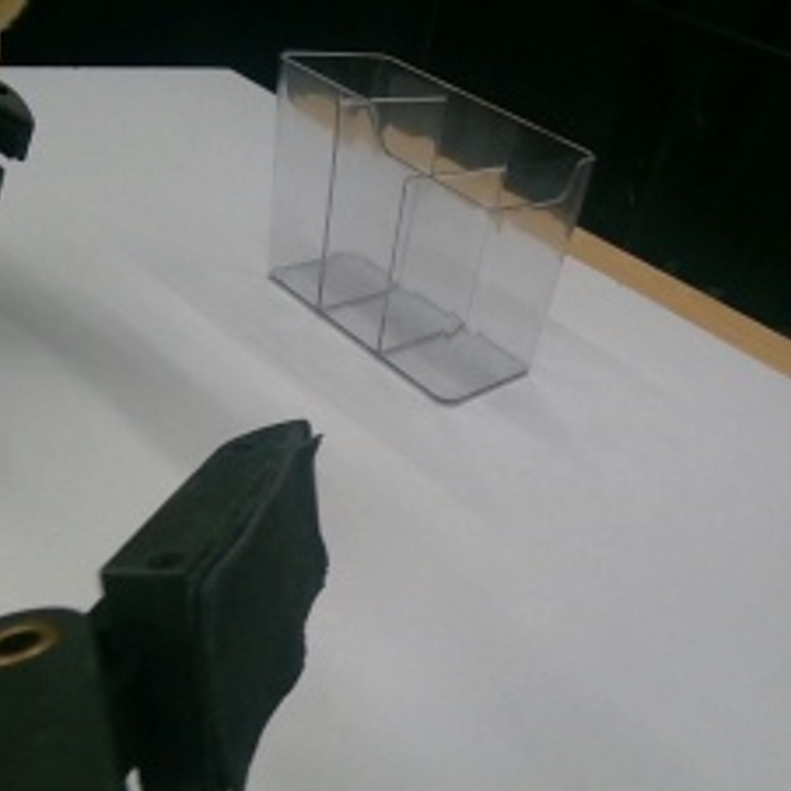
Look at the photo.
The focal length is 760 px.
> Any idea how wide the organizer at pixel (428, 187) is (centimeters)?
approx. 13.0 cm
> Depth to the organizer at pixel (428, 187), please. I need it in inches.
approx. 10.9 in
